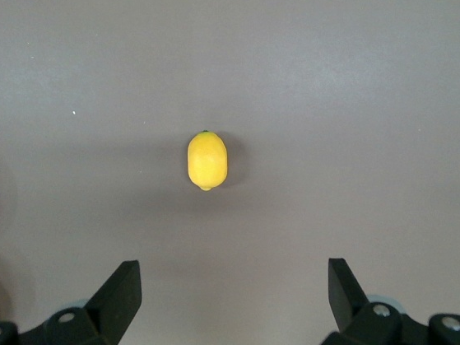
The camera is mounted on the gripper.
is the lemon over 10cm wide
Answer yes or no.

No.

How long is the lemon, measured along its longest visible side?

The maximum extent of the lemon is roughly 9.0cm.

